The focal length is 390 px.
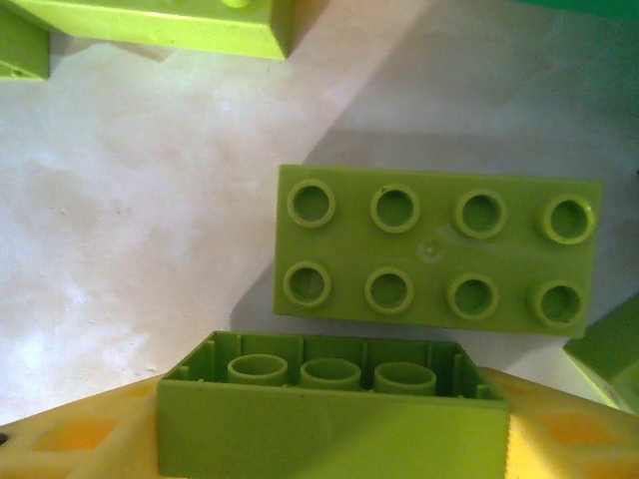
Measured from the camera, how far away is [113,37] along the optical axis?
97 millimetres

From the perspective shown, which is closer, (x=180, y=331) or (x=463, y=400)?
(x=463, y=400)

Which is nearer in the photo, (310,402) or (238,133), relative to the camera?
(310,402)

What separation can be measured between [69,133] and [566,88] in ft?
0.41

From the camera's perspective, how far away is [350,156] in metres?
0.10

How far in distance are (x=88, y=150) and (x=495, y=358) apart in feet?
0.39

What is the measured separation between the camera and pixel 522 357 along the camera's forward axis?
0.320 ft

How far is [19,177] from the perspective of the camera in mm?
106

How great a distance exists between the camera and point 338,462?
7.1 centimetres

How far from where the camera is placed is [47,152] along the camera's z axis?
10.5 centimetres

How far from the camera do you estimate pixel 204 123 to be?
0.10m

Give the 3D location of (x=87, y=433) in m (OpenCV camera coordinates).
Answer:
(-0.041, 0.033, 0.068)

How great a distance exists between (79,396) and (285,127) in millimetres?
95

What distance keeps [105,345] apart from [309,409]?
2.69 inches

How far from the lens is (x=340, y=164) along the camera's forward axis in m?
0.10

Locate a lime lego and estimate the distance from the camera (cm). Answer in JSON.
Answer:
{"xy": [334, 414], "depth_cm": 7.1}

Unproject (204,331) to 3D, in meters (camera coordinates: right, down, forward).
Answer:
(-0.031, 0.024, 0.105)
